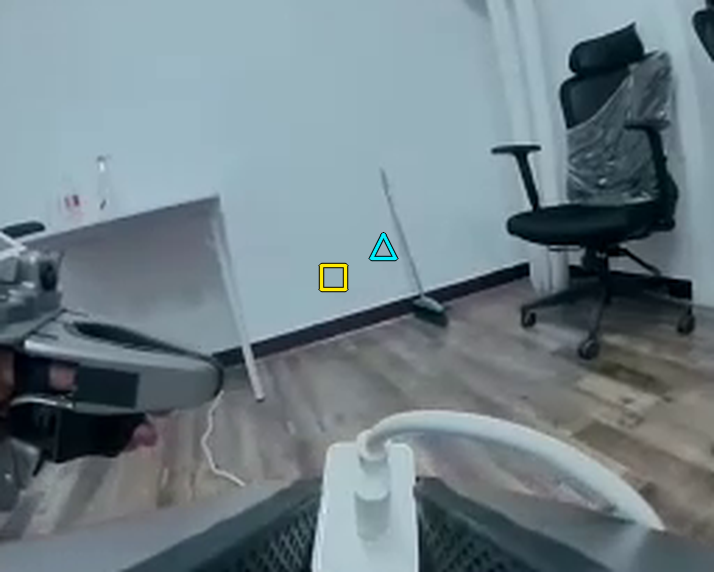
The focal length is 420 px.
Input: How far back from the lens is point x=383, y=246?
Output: About 7.3 feet
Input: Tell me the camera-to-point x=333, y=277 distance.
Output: About 7.1 feet
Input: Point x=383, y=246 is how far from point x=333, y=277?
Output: About 1.0 feet
